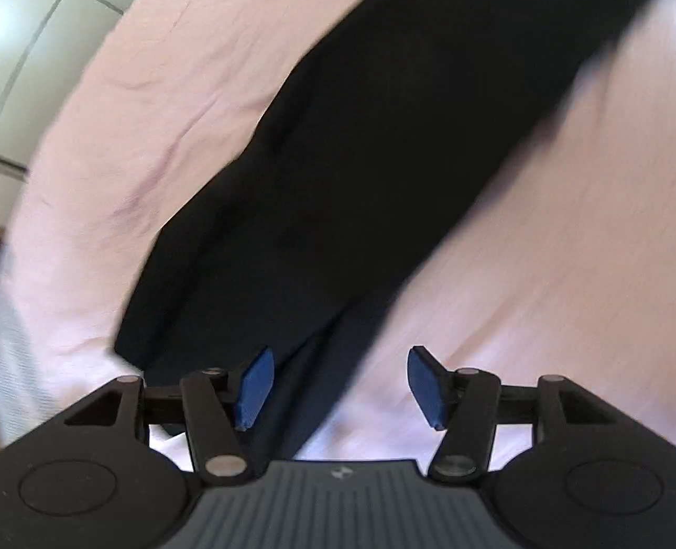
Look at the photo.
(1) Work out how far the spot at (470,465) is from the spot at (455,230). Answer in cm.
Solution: about 17.1 cm
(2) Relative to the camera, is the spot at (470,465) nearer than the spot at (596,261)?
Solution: yes
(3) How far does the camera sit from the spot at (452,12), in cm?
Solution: about 22.8 cm
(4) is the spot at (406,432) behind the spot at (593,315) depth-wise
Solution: yes
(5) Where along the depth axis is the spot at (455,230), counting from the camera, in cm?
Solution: about 21.5 cm
